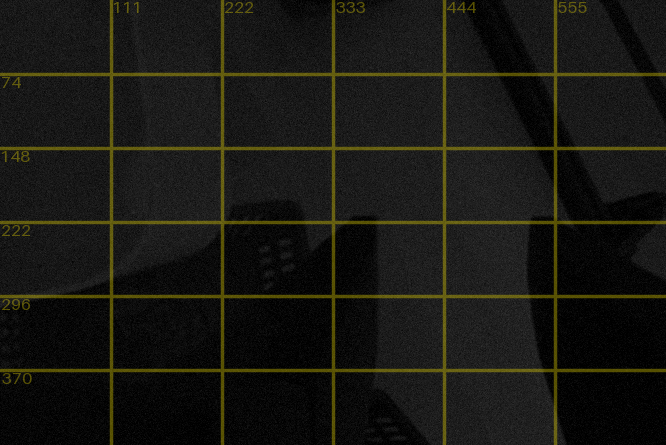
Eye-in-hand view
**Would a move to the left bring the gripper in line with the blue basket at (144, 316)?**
Yes.

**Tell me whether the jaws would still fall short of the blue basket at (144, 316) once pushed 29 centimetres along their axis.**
No.

